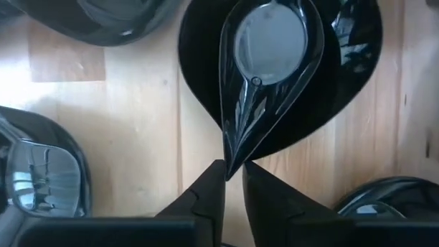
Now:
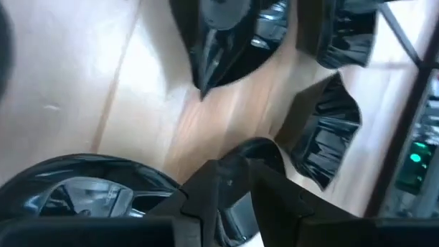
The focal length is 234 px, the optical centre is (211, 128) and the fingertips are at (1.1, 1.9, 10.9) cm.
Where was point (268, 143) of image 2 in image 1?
[409, 184]
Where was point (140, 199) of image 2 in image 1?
out of view
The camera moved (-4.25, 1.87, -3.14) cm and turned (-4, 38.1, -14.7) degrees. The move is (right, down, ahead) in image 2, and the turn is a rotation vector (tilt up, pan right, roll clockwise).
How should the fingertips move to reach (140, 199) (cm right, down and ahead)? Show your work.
In image 1: out of view, so can't triangulate
Estimated depth ≈ 13.4 cm
Right of the camera = (x - centre x) * depth / focal length = (140 - 211) * 13.4 / 234 = -4.1 cm
Down from the camera = (y - centre y) * depth / focal length = (199 - 128) * 13.4 / 234 = 4.1 cm
Offset = (right, down, depth) - fingertips = (-4.1, 4.1, 13.4) - (1.1, 1.9, 10.9) = (-5.2, 2.2, 2.5) cm
Between the fingers? no
